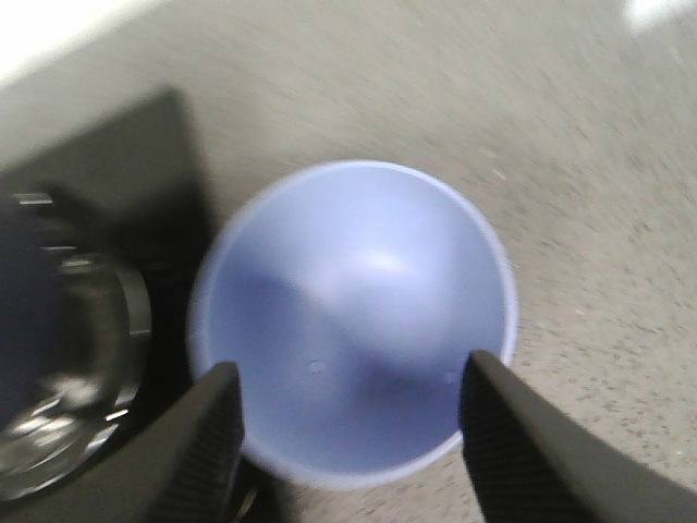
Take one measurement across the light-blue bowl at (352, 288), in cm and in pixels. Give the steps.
Actual size ≈ 15.5 cm
Opposite edges: (272, 187), (440, 456)
Size in pixels = √((440 - 272)² + (456 - 187)²) = 317 px
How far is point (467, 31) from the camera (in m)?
0.37
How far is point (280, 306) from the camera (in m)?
0.29
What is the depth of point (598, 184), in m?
0.30
